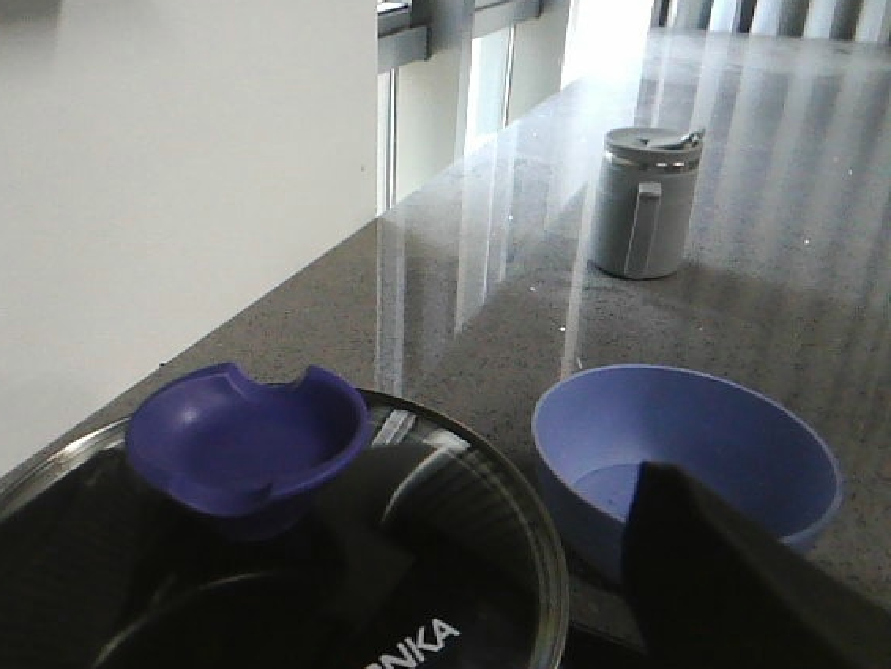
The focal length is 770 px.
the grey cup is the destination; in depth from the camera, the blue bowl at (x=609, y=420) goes farther
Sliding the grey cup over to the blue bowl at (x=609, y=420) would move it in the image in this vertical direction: down.
